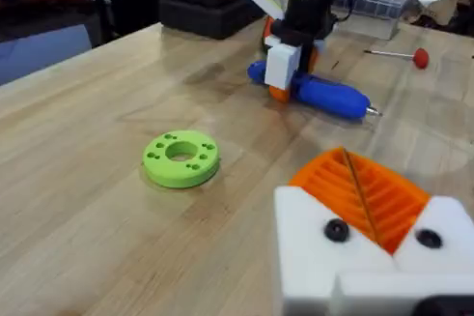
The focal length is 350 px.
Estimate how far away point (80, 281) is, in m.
0.304
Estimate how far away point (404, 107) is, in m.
0.562
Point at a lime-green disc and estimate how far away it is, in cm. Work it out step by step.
Pixel: (181, 154)
Opposite edges: (143, 159), (218, 159)
Size in pixels = 218 - 143 = 75 px
True size ≈ 8.6 cm
Depth = focal length × true size / size in pixels = 350 × 8.6 / 75 = 40.1 cm
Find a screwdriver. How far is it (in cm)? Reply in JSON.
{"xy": [419, 57], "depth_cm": 68.0}
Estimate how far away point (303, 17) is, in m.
0.464
